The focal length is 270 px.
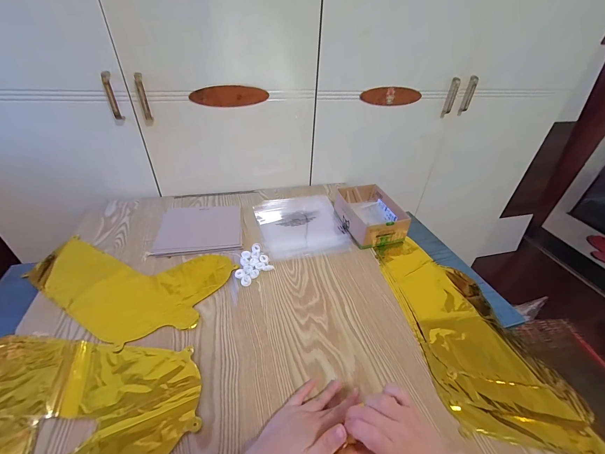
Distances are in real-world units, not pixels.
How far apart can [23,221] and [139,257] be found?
58.1cm

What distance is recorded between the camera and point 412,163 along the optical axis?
1.084m

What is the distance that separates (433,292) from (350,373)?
0.870 feet

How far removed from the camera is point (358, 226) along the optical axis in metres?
0.652

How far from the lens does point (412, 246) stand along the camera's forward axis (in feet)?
2.227

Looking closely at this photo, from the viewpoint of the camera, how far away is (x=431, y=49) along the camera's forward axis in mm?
1261

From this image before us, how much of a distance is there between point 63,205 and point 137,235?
1.648 ft

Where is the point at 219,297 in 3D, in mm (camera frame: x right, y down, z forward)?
(-162, 137, 523)

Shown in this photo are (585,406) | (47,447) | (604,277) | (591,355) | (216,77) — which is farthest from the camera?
(604,277)

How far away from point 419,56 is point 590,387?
1410mm

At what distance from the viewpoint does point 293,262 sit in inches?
24.12

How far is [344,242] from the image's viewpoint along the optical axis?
0.669 m

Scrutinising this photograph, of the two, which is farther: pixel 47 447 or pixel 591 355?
pixel 591 355

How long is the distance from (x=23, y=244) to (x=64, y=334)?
650mm

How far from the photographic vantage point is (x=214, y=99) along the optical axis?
69.2cm

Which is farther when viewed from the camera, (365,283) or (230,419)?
(365,283)

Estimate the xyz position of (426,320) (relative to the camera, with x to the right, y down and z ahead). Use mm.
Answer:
(233, 176, 506)

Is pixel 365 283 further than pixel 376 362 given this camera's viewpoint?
Yes

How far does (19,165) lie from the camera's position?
2.685ft

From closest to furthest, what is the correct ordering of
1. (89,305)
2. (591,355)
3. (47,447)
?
(47,447) < (89,305) < (591,355)

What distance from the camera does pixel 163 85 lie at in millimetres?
651

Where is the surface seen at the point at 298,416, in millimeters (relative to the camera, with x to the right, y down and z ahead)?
(-5, 238, 339)

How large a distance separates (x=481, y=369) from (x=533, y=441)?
0.096 meters
